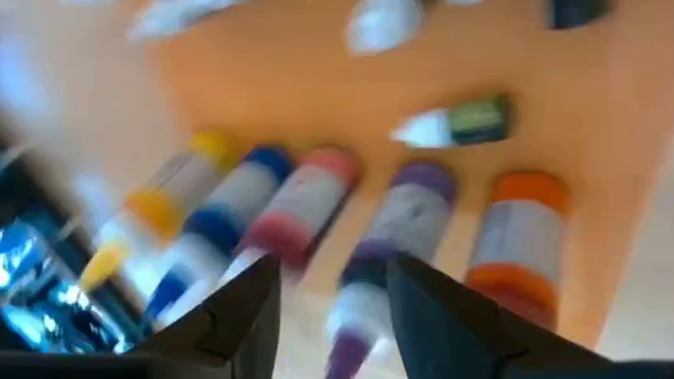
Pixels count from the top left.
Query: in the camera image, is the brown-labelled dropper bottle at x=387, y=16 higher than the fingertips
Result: Yes.
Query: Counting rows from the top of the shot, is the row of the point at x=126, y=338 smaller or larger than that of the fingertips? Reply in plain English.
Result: The row number is larger for the point at x=126, y=338.
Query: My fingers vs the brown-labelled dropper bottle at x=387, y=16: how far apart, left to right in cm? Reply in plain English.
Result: Taken left-right from the claw, the brown-labelled dropper bottle at x=387, y=16 is located 2.2 cm to the right.
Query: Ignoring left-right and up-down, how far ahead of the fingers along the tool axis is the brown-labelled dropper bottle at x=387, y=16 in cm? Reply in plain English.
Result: Counting only the direction the gripper points, the brown-labelled dropper bottle at x=387, y=16 is ahead of the jaw tips by 6.6 cm.
